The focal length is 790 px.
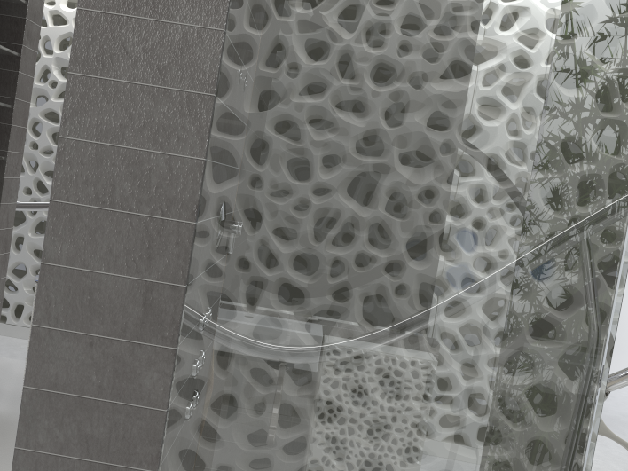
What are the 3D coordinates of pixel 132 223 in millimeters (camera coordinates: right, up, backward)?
(-377, 24, -1620)

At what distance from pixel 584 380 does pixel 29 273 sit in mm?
5479

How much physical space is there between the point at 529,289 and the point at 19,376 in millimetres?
3986

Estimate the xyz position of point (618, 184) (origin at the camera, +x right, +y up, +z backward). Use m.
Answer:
(0.61, 0.10, -1.62)

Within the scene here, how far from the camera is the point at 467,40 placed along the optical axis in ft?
5.26

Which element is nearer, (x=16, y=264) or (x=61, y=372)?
(x=61, y=372)

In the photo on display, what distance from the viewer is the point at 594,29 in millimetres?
1601

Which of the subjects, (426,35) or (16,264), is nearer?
(426,35)

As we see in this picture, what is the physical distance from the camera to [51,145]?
6249 millimetres

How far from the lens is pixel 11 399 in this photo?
436 centimetres

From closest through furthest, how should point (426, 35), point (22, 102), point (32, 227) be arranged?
point (426, 35) → point (22, 102) → point (32, 227)

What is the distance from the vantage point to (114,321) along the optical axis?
1633mm

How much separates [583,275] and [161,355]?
2.90 feet

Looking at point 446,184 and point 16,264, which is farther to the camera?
point 16,264

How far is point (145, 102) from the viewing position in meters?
1.61

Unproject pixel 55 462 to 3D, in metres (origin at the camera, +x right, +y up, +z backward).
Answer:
(-0.55, -0.48, -1.65)

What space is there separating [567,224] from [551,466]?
50 centimetres

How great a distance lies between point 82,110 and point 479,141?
818 millimetres

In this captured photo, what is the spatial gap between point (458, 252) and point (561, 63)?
0.43 metres

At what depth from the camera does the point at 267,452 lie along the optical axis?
65.0 inches

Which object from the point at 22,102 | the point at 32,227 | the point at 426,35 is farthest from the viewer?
the point at 32,227

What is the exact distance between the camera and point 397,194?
162cm

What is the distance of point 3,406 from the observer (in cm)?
423
